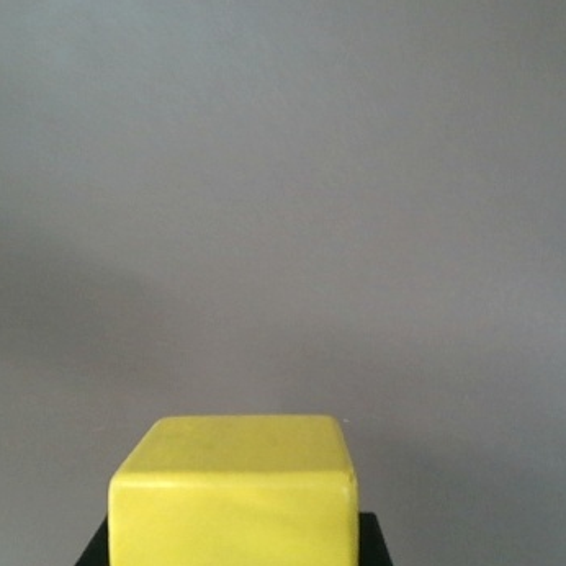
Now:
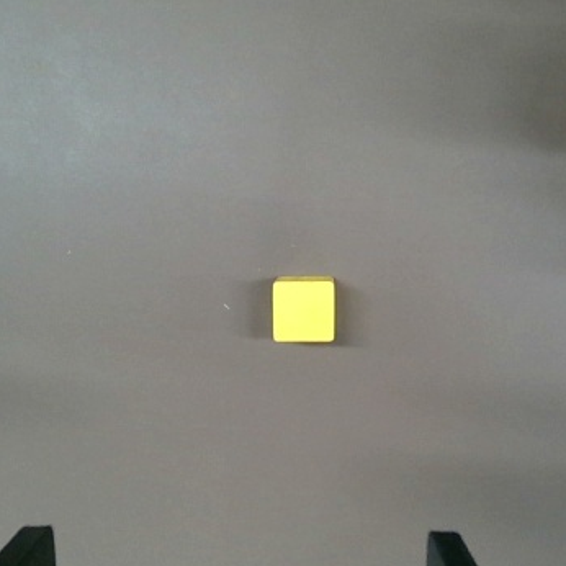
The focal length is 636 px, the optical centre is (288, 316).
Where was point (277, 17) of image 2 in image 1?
[464, 37]
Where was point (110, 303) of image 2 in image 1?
[20, 408]
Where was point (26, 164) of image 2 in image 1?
out of view
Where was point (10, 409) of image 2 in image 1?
out of view
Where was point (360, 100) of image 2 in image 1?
[551, 231]
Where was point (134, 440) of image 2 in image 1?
out of view
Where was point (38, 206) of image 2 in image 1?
out of view
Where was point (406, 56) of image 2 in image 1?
out of view
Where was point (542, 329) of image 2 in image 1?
out of view
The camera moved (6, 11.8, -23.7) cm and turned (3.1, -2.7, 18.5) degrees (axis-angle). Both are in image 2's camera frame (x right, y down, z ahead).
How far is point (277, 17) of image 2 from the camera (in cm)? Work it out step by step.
In image 1: (464, 37)
Lens distortion: small
Without the rotation = (464, 37) rotated by (-3.1, 2.7, -18.5) degrees = (400, 29)
Shift in x = 400 - 277 = 123 px
Pixels from centre = 400 - 288 = 112 px
Depth = (focal length · move right - pixels from centre · move ahead) / shift = (636 · 6 - 112 · (-23.7)) / 123 = (3816 - (-2654.4)) / 123 = 6470.4 / 123 = 52.6 cm
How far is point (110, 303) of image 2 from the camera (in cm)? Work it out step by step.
In image 1: (20, 408)
Lens distortion: small
Without the rotation = (20, 408) rotated by (-3.1, 2.7, -18.5) degrees = (99, 517)
Shift in y = 517 - 303 = 214 px
Pixels from centre = 517 - 316 = 201 px
Depth = (focal length · move down - pixels from centre · move ahead) / shift = (636 · 11.8 - 201 · (-23.7)) / 214 = (7504.8 - (-4763.7)) / 214 = 12268.5 / 214 = 57.3 cm
